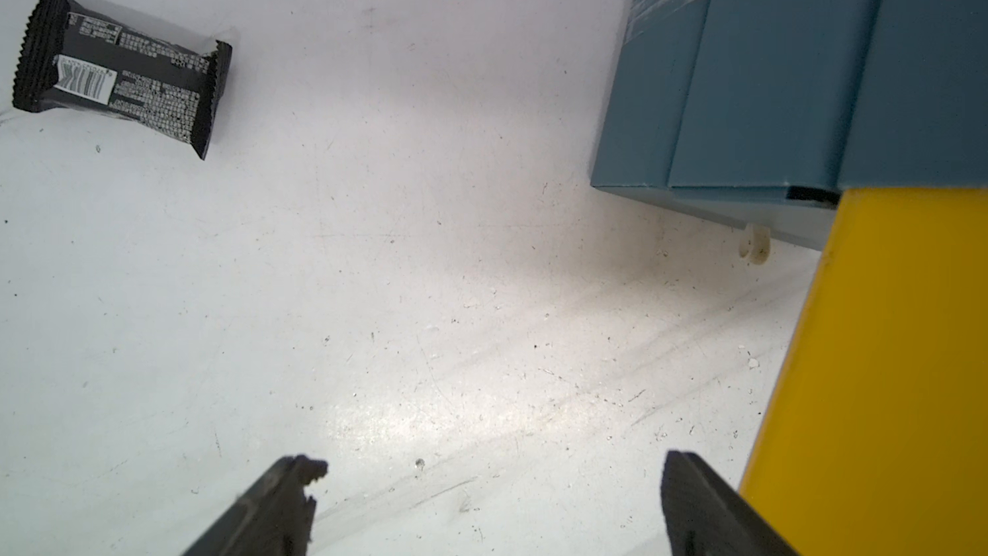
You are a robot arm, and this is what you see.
**How far do the arm's fingertips sit from the black packet at pixel [89, 65]?**
23 cm

